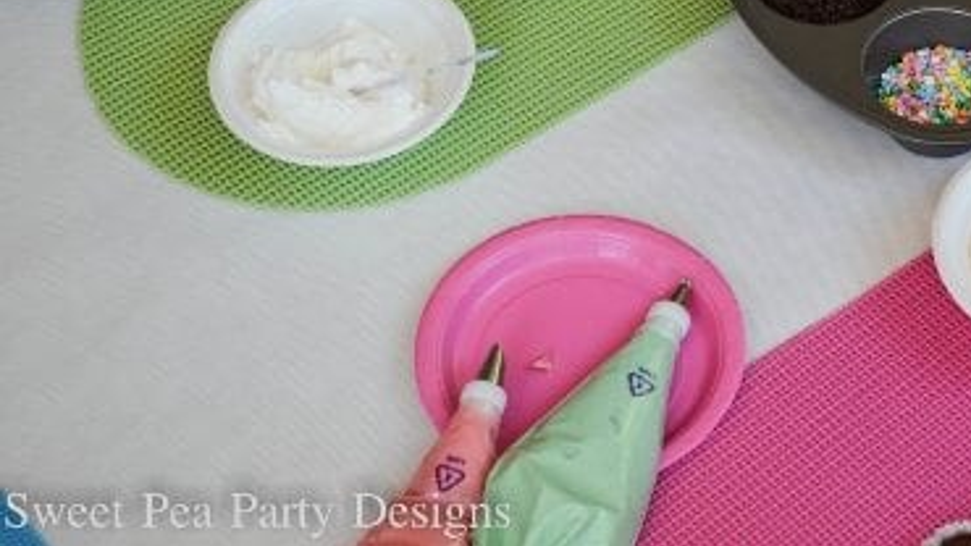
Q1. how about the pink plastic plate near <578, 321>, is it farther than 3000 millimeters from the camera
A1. No

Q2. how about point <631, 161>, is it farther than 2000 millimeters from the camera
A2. No

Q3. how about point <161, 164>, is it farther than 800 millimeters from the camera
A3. Yes

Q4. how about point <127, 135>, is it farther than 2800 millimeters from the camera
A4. No

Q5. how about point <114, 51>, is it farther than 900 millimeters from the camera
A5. Yes

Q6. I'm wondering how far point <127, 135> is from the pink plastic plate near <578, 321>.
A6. 29.3 centimeters

